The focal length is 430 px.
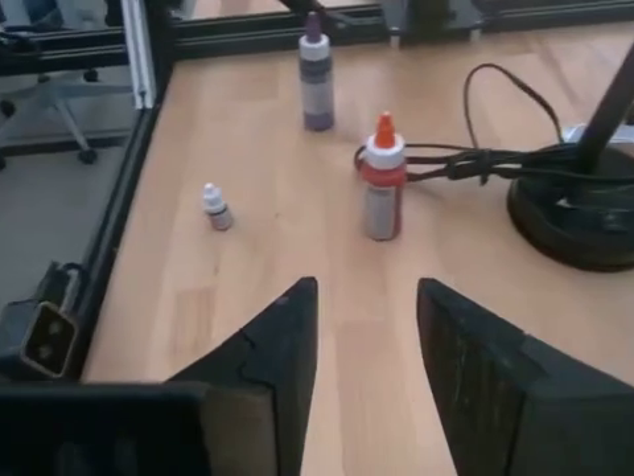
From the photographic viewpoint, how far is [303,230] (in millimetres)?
386

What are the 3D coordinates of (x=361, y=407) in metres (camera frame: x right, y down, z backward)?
(0.030, 0.113, -0.286)

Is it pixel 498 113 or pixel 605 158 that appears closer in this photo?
pixel 605 158

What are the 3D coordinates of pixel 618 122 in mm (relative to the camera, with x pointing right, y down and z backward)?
(237, -91, -330)

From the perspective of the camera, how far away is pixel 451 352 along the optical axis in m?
0.082

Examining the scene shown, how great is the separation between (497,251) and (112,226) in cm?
34.6

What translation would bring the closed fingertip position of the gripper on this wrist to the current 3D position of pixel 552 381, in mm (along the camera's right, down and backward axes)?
(21, 2, 49)

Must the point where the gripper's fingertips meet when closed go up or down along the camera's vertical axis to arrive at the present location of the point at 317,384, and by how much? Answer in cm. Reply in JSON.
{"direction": "down", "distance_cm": 8.3}

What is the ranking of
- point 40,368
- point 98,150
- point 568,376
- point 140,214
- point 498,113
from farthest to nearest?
point 98,150, point 498,113, point 140,214, point 40,368, point 568,376

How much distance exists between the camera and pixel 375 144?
30.8 cm

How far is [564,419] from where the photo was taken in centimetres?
5.0

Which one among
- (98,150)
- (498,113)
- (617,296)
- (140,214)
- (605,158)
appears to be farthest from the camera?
(98,150)

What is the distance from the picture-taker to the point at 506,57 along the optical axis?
0.535 metres

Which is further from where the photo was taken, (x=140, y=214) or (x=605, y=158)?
(x=140, y=214)

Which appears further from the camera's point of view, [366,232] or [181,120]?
[181,120]

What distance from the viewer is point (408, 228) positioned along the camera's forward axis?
1.242 feet

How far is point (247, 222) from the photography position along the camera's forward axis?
1.304 ft

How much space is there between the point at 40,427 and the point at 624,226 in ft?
1.273

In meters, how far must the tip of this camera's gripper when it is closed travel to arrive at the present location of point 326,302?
0.232

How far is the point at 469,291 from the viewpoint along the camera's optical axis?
0.334 m

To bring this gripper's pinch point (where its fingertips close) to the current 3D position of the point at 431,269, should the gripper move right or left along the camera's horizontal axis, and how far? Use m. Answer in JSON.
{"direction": "right", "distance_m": 0.081}

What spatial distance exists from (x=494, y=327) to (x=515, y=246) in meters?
0.308

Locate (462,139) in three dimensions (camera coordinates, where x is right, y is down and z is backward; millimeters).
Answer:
(153, -103, -446)

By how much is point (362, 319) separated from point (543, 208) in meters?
0.173

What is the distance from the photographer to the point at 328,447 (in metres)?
0.273

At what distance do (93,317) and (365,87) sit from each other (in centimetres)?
38.0

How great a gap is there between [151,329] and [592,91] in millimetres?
522
